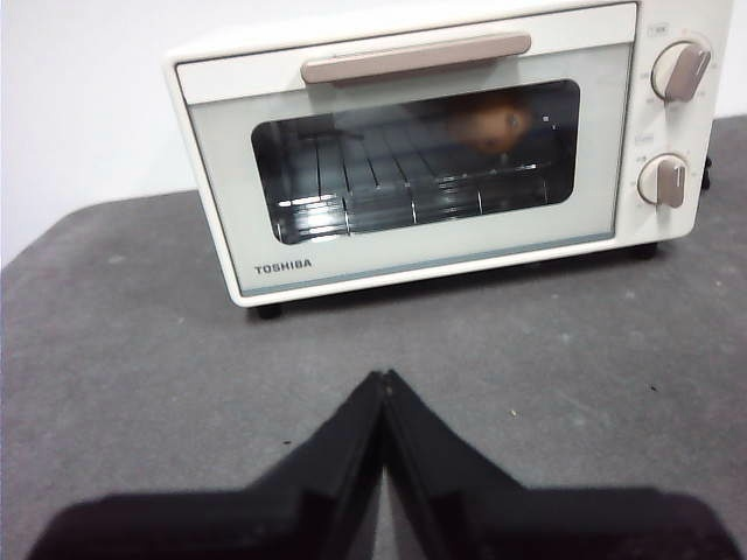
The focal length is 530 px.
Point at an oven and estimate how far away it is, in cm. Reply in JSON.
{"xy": [407, 257], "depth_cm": 40.1}
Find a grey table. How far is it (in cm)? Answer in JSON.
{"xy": [140, 350], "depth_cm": 41.3}
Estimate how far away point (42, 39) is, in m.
0.658
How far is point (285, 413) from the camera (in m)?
0.331
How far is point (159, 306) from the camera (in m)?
0.473
